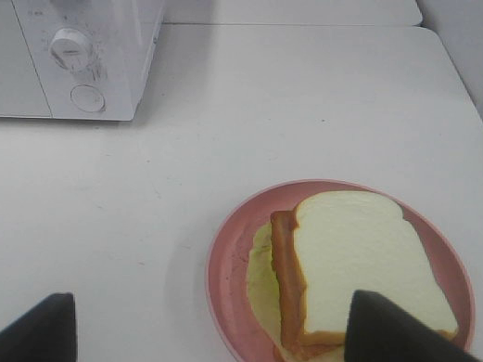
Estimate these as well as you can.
<question>Measure the gap from the fingertips to the sandwich located at (x=350, y=269). In millimetres, please.</question>
<answer>257 millimeters</answer>
<question>Measure the gap from the fingertips to the round pink plate located at (x=225, y=279). In millimetres, please.</question>
<answer>282 millimeters</answer>
